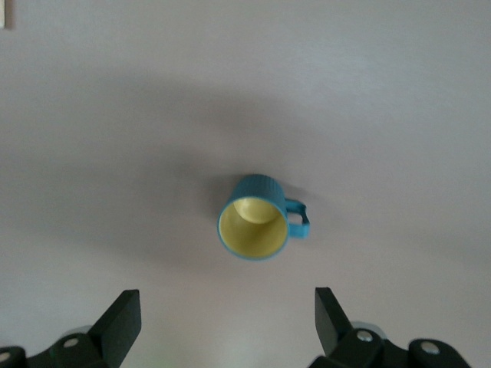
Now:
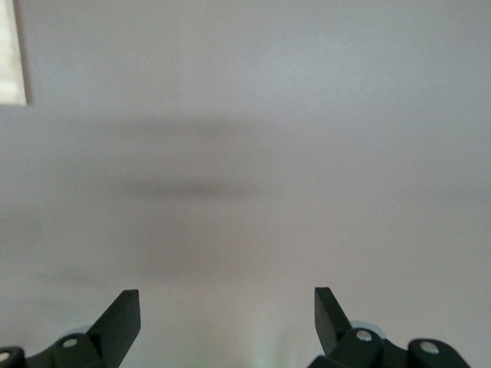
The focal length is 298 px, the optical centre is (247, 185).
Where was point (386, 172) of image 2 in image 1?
[429, 208]
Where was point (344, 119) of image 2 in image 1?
[395, 131]
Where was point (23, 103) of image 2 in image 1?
[1, 25]
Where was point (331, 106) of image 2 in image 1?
[382, 112]
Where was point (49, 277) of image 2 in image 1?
[5, 240]
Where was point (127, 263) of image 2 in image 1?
[97, 244]
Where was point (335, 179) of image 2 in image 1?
[364, 203]
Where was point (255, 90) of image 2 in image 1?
[291, 71]
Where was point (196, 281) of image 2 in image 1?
[173, 282]
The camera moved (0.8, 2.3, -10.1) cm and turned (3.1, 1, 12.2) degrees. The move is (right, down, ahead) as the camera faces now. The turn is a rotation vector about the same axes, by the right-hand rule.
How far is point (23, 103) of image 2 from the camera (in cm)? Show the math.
Same point in image 1: (1, 25)
Lens distortion: small
Corrected for the turn = (1, 25) rotated by (-3.1, -1, -12.2) degrees = (-29, 98)
Disparity in x = -29 - 23 = -52 px
Pixels from centre = -29 - 247 = -276 px
Depth = (focal length * move right - pixels from centre * move ahead) / disparity = (298 * 0.8 - (-276) * (-10.1)) / (-52) = (238.4 - 2787.6) / (-52) = -2549.2 / (-52) = 49.0 cm
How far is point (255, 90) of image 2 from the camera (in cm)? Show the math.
Same point in image 1: (291, 71)
Lens distortion: small
Corrected for the turn = (291, 71) rotated by (-3.1, -1, -12.2) degrees = (262, 83)
Disparity in x = 262 - 255 = 7 px, too small to triangulate
Depth ~ 48.2 cm
